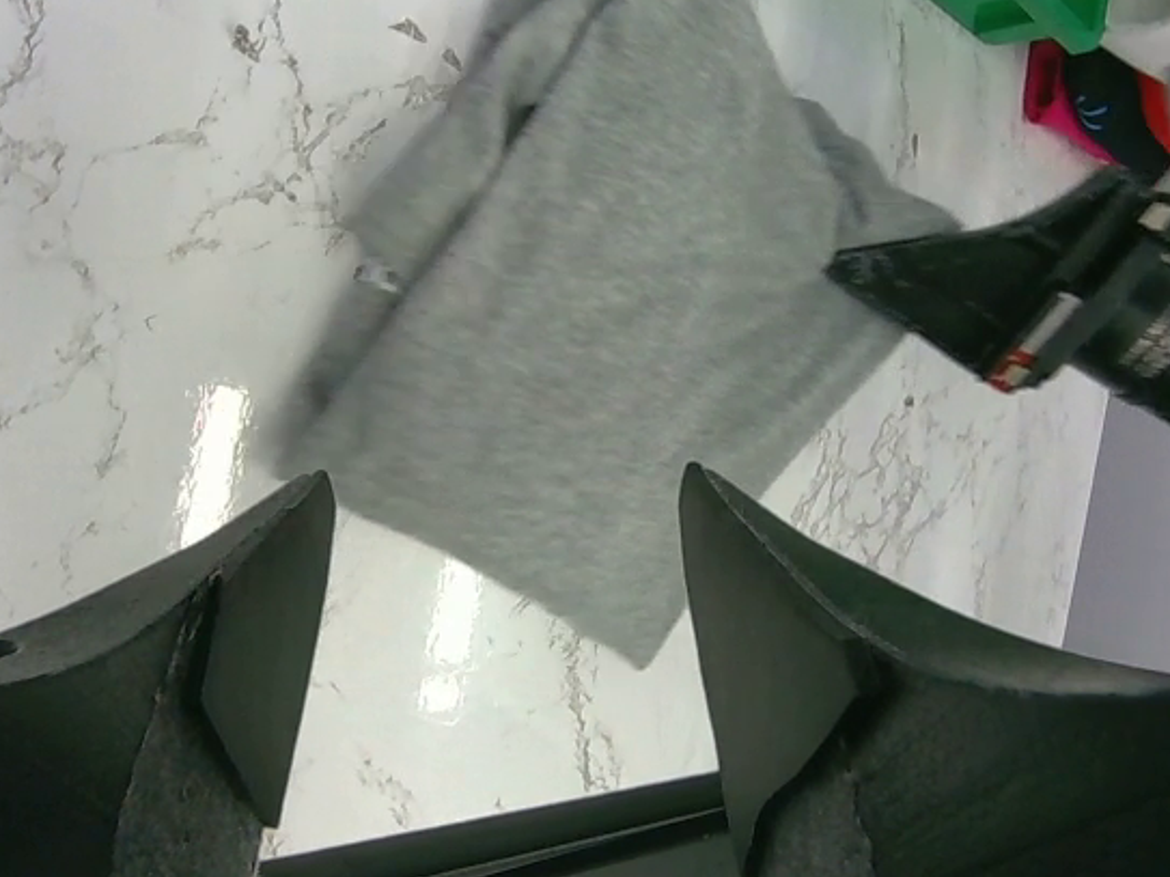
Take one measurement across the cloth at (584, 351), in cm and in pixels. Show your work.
Real span ≈ 24.5 cm
Edge pixels: (463, 561), (764, 41)
Span in pixels = √((764 - 463)² + (561 - 41)²) = 601 px
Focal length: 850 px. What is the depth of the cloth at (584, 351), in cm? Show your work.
Depth = focal length · real span / span in pixels = 850 · 24.5 / 601 = 34.7 cm
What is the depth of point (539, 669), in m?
0.38
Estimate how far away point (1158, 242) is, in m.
0.33
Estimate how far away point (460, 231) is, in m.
0.29
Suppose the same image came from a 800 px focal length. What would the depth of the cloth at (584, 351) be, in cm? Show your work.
Depth = focal length · real span / span in pixels = 800 · 24.5 / 601 = 32.6 cm
